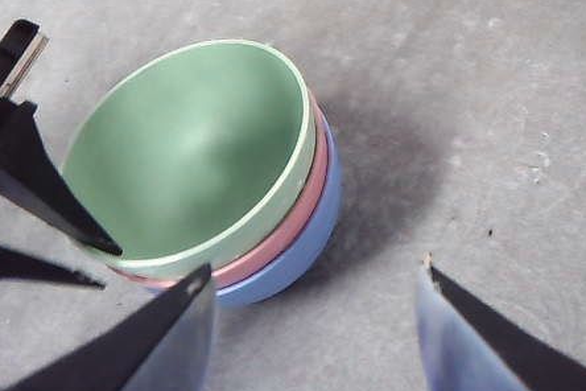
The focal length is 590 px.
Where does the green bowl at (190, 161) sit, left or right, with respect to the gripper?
Left
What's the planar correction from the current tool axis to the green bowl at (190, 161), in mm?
85 millimetres left, 73 millimetres down
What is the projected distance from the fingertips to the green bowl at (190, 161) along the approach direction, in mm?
261 millimetres
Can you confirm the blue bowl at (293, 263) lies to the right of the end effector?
No
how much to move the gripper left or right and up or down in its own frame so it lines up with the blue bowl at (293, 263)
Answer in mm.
12 millimetres left, 98 millimetres down
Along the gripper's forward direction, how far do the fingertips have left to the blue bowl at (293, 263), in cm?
17.0 centimetres
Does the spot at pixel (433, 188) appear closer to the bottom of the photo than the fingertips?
No
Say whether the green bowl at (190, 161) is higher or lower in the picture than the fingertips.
Higher
